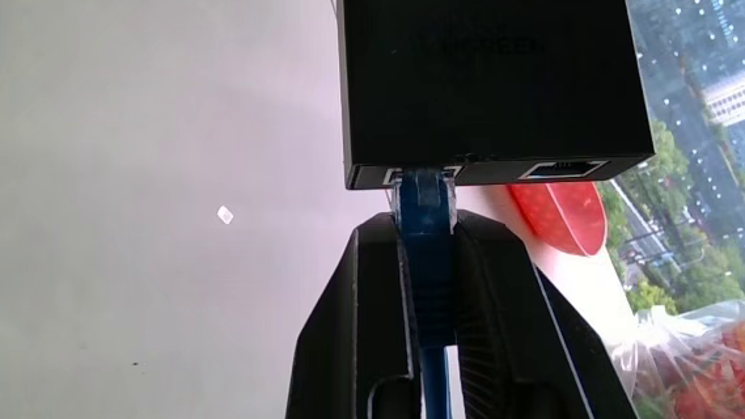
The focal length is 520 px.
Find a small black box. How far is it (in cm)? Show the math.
Pixel: (491, 64)
Opposite edges: (341, 69), (635, 58)
Size in pixels = √((635 − 341)² + (69 − 58)²) = 294 px
Real size ≈ 5.4 cm
Distance from the camera = focal length × real size ÷ size in pixels = 520 × 5.4 ÷ 294 = 9.6 cm
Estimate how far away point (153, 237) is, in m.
0.179
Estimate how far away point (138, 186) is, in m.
0.181
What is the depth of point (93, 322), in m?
0.153
